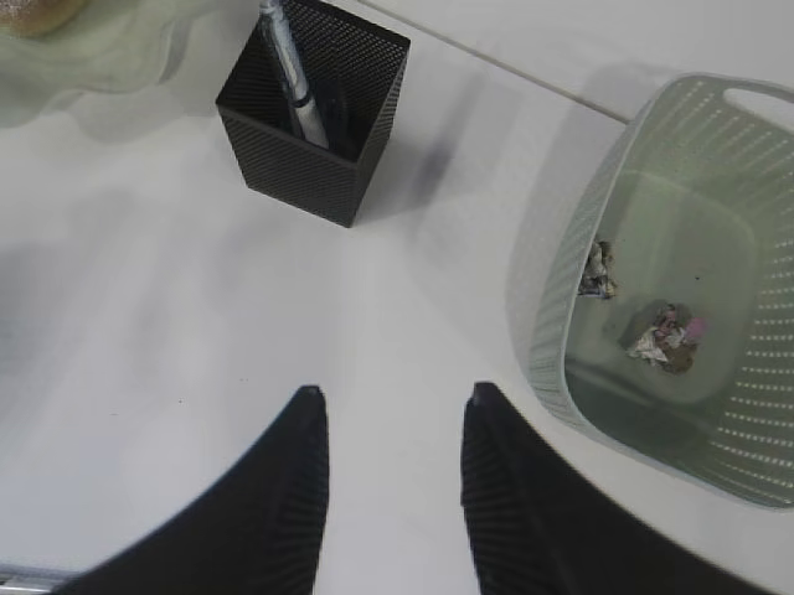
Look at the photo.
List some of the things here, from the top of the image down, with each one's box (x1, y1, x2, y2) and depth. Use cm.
1. black mesh pen holder: [217, 0, 409, 227], 33.5 cm
2. silver pen: [259, 0, 329, 149], 28.6 cm
3. pale green bowl: [0, 0, 211, 126], 39.5 cm
4. green plastic basket: [530, 74, 794, 507], 41.3 cm
5. crumpled wrapper: [578, 242, 617, 300], 37.7 cm
6. crumpled wrapper: [628, 305, 706, 374], 36.8 cm

